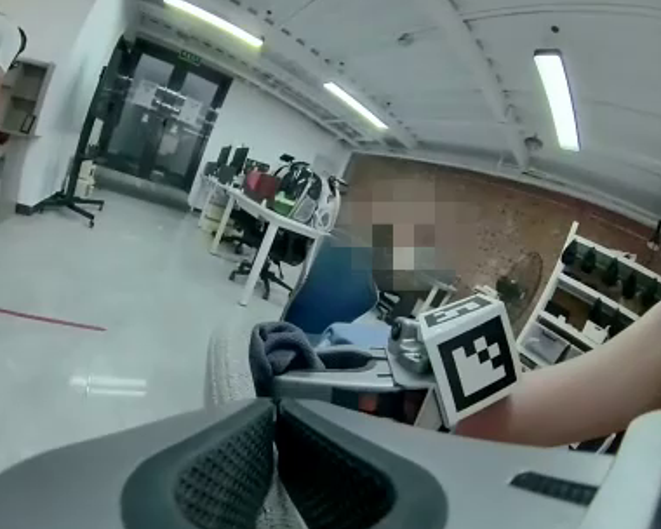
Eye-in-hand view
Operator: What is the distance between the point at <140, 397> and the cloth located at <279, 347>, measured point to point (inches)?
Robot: About 39.7 in, straight-line.
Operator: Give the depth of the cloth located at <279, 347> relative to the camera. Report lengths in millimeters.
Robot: Around 210 mm.
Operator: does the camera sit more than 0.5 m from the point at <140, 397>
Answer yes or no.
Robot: yes
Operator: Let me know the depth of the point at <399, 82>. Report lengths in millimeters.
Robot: About 3184 mm from the camera.
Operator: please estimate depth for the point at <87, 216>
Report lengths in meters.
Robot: Approximately 1.824 m.
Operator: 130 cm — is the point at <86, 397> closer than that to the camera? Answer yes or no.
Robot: yes
